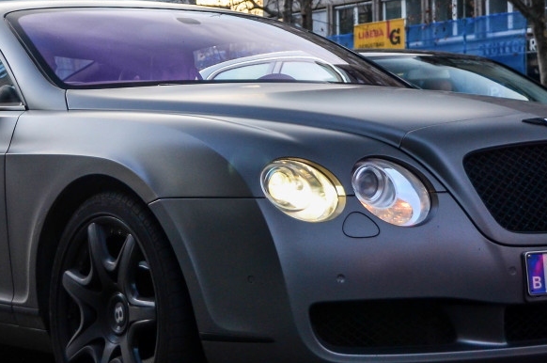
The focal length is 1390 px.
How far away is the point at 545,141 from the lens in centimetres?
408

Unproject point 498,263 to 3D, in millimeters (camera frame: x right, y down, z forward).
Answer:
(620, 226, 3829)

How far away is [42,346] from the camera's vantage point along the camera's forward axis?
15.2ft

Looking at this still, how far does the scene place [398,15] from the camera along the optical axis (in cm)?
4277

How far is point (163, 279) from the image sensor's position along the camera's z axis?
156 inches

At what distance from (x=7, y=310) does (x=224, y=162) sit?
1.23 meters

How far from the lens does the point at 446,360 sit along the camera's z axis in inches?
152

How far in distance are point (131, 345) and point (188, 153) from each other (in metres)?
0.61

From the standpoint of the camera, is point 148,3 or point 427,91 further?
point 148,3

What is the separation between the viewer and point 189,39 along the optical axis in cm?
516

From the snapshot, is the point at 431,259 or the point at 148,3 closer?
the point at 431,259

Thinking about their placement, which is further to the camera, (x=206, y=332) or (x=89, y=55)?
(x=89, y=55)

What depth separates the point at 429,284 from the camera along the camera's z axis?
377 centimetres

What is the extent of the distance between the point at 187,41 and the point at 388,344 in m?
1.73

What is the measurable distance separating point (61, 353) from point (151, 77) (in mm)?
1034

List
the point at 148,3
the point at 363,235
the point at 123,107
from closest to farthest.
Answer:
the point at 363,235, the point at 123,107, the point at 148,3

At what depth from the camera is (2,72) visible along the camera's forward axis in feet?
16.5

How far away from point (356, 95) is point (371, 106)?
0.27m

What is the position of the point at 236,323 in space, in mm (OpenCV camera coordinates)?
(-103, 393, 3839)

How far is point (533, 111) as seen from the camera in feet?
14.1

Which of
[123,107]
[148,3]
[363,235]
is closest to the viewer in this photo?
[363,235]

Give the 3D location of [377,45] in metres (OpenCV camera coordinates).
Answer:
(2.67, -3.50, 35.72)

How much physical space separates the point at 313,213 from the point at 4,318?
1465 millimetres
